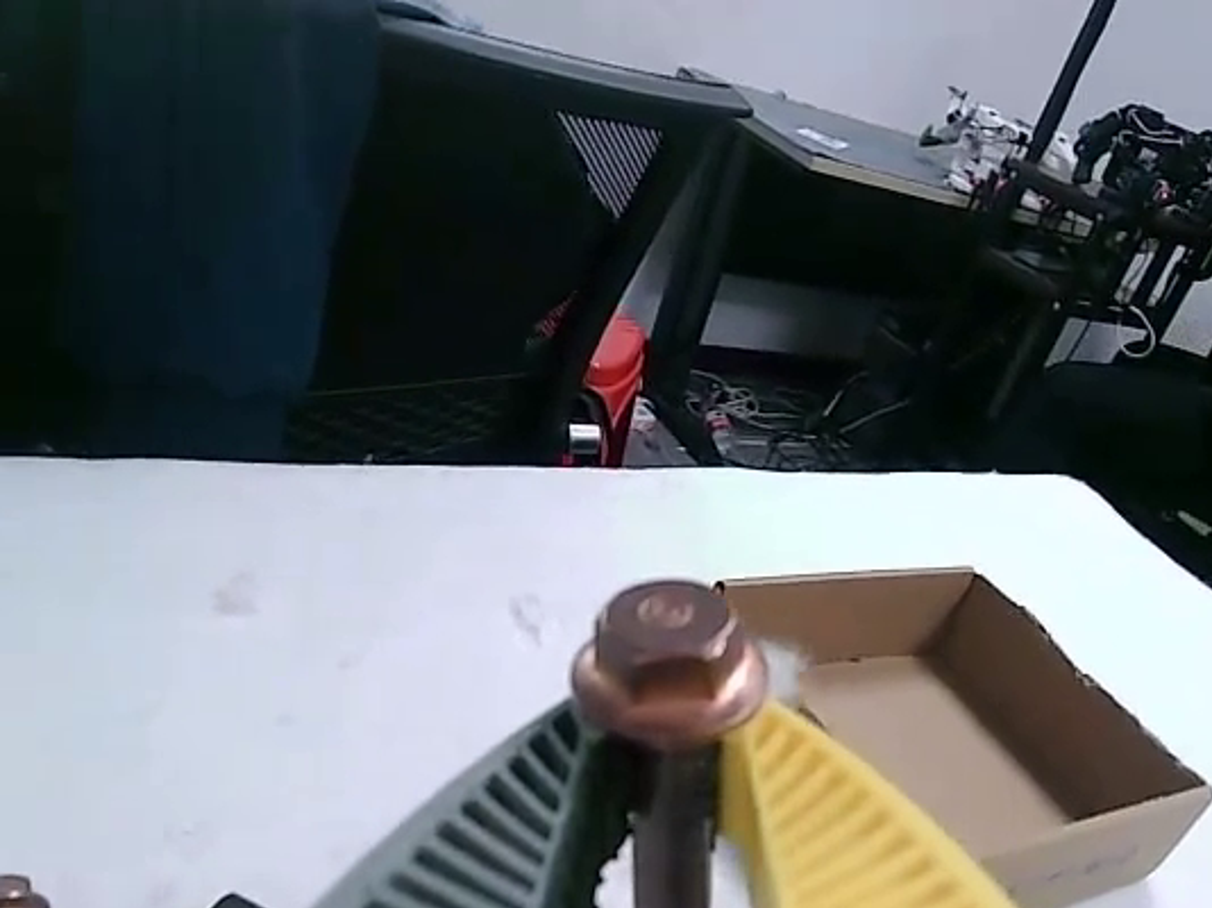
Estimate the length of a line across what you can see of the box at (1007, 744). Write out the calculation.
True span: about 16.6 cm
Edges: (822, 576), (1149, 872)
Span in the image = sqrt((1149 - 822)^2 + (872 - 576)^2) = 441 px
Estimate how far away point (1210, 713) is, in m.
0.529
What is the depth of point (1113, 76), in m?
2.424
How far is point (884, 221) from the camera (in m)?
2.174
